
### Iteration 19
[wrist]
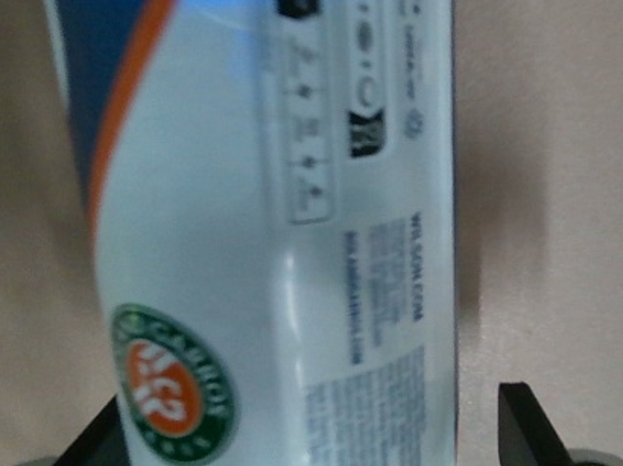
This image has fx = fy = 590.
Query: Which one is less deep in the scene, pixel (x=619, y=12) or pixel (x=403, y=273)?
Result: Closer: pixel (x=403, y=273)
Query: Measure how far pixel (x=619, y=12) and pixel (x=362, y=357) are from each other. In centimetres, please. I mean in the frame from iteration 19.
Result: I'd say 11.4 centimetres.

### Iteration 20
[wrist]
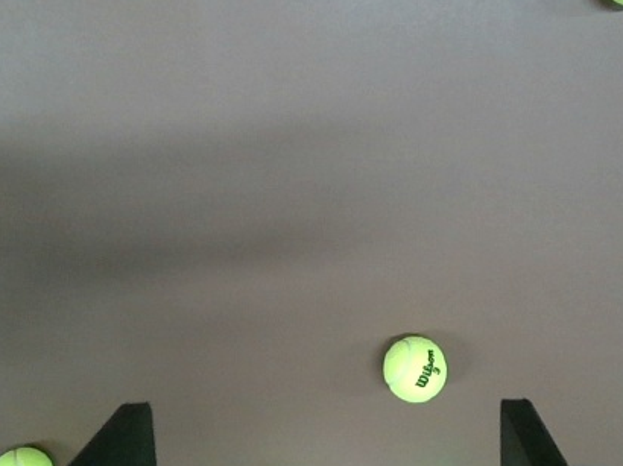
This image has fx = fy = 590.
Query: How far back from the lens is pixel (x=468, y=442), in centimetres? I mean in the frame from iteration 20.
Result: Estimated at 69.6 centimetres.
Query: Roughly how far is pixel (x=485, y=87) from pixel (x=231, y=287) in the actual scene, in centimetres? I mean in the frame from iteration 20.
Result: 33.9 centimetres or so.
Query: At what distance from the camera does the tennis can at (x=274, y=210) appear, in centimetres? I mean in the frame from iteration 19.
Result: 9.1 centimetres or so.
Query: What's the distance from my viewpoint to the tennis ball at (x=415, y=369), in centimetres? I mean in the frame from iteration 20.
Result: That's 62.0 centimetres.
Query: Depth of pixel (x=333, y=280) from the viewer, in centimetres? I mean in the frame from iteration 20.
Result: 64.1 centimetres.
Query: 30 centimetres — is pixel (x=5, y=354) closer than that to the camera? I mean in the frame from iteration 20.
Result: no
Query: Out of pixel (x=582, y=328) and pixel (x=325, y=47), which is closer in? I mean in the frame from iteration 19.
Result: Looks like pixel (x=325, y=47).
